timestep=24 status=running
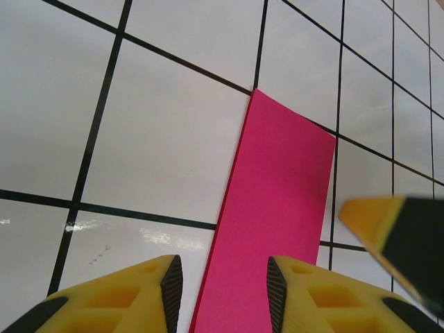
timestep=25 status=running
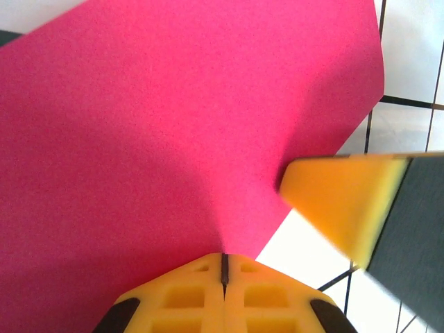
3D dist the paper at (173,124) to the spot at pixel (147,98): 1.0 centimeters
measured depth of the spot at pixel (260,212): 10.4 centimeters
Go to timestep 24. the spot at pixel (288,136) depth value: 22.0 centimeters
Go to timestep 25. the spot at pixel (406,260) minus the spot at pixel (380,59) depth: -6.5 centimeters
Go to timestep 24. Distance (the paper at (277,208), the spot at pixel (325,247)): 6.2 centimeters
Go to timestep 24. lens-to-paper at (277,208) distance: 20.5 centimeters
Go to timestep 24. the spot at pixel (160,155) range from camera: 16.2 centimeters
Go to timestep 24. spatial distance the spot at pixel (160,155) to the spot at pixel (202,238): 5.8 centimeters
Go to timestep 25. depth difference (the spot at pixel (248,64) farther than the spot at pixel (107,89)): 2.4 centimeters
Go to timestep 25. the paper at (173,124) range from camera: 7.5 centimeters
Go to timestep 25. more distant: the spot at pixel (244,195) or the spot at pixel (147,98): the spot at pixel (244,195)
